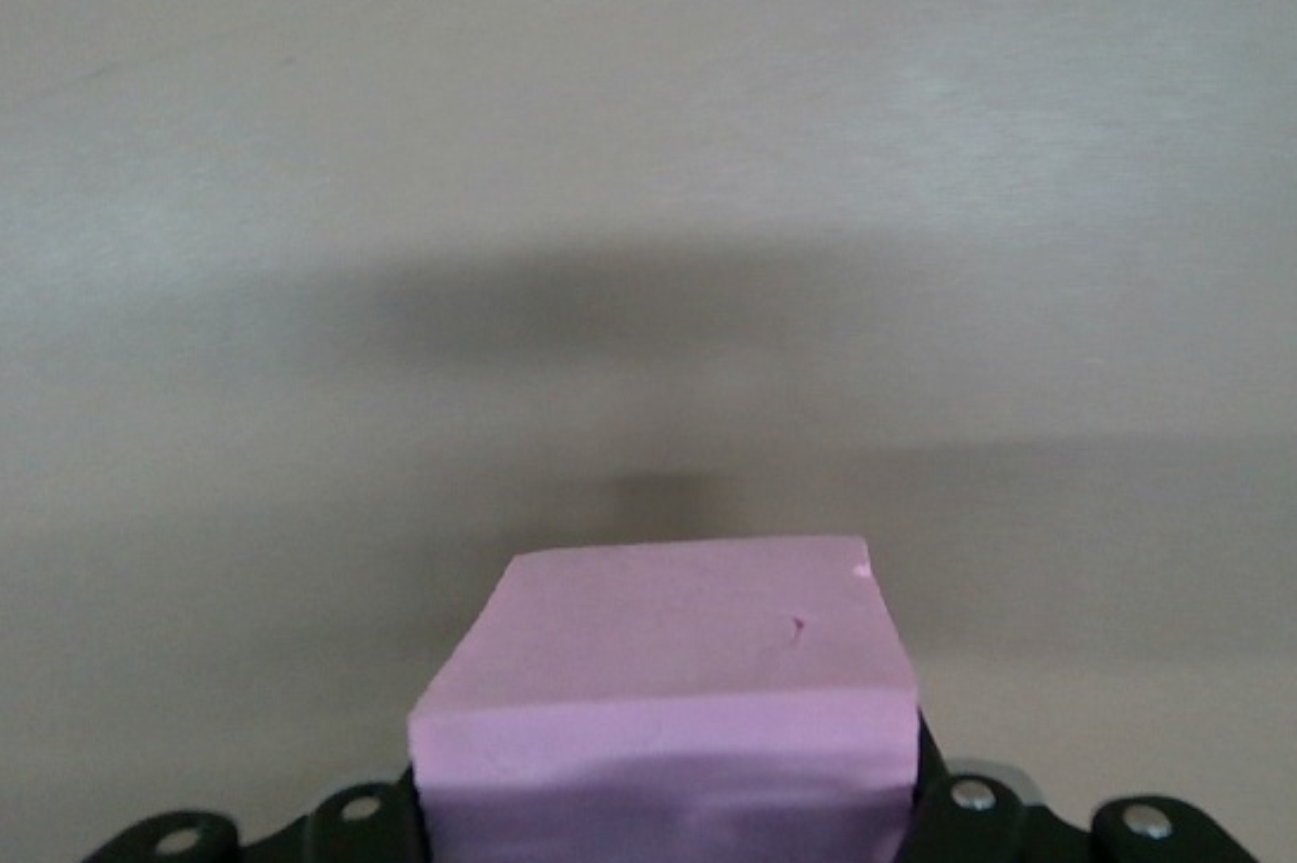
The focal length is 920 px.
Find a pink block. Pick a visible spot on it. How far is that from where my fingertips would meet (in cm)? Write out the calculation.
Where the fingertips would meet: pixel (692, 700), depth ≈ 16.4 cm
Pink block: pixel (665, 736), depth ≈ 12.3 cm
Forward = object depth - fingertip depth = 12.3 - 16.4 = -4.1 cm
Right of the fingertips ≈ -0.1 cm
Down from the fingertips ≈ -1.0 cm
Straight-line distance = sqrt(forward^2 + right^2 + down^2) = sqrt((-4.1)^2 + (-0.1)^2 + (-1.0)^2) = 4.2 cm
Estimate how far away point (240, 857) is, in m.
0.107
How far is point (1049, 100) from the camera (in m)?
0.232
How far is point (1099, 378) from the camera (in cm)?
24.3
